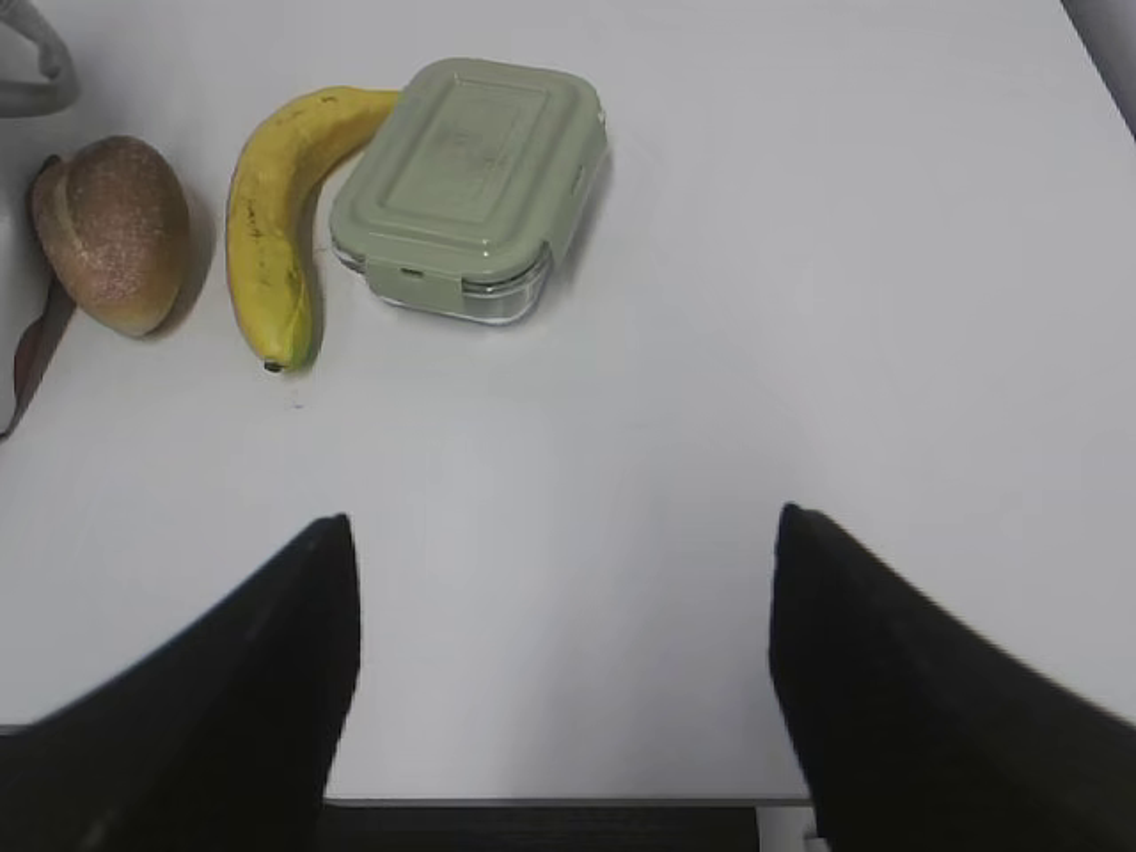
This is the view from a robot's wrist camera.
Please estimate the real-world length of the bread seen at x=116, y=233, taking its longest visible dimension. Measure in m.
0.092 m.
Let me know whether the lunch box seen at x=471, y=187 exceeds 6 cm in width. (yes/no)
Yes.
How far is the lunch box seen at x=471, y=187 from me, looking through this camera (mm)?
395 mm.
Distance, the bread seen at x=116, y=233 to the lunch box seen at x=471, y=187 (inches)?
6.4 in.
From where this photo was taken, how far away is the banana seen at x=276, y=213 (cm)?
43.0 cm.
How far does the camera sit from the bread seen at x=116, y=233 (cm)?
39.9 cm.
